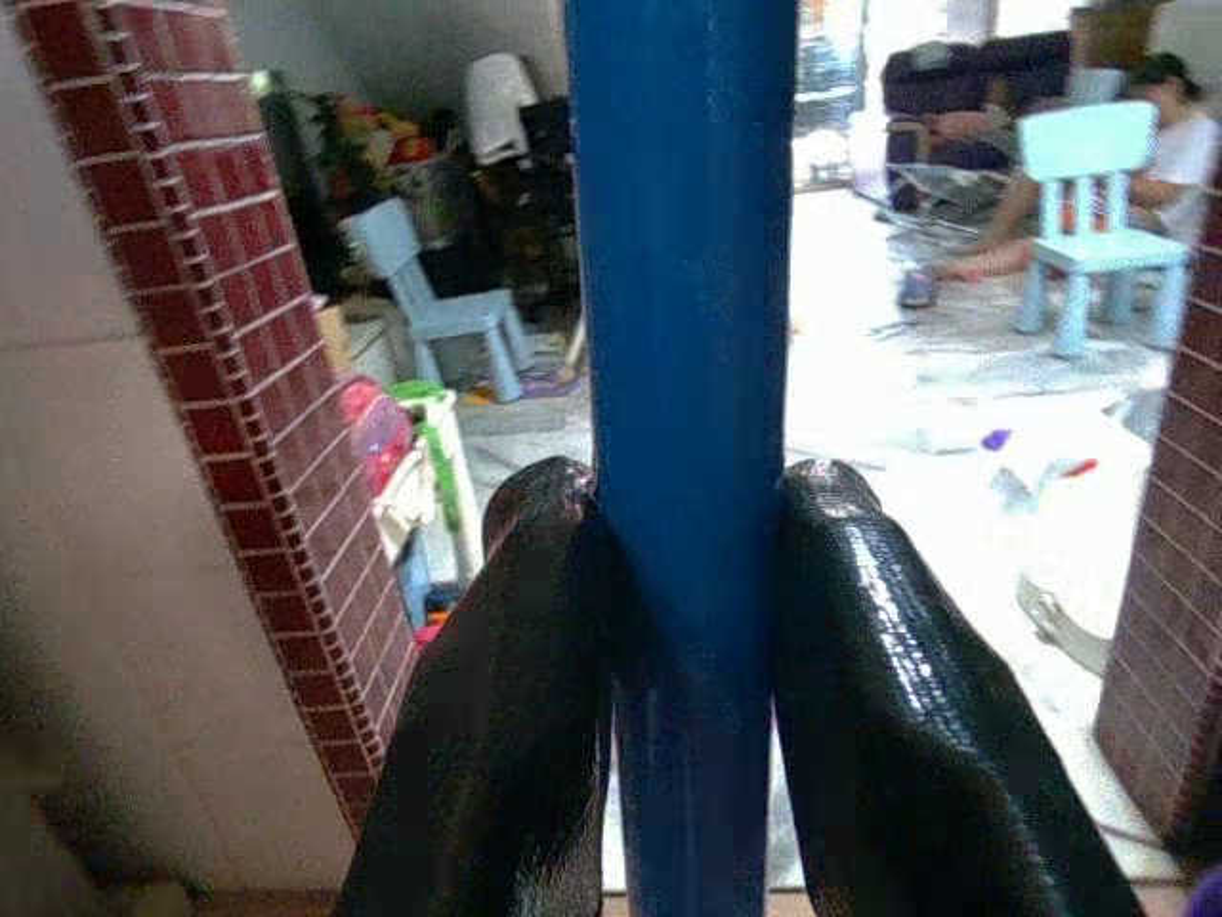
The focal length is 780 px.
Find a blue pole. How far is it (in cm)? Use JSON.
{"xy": [680, 81], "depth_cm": 6.5}
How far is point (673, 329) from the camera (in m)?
0.07
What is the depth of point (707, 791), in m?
0.09
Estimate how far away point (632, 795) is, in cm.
9.6
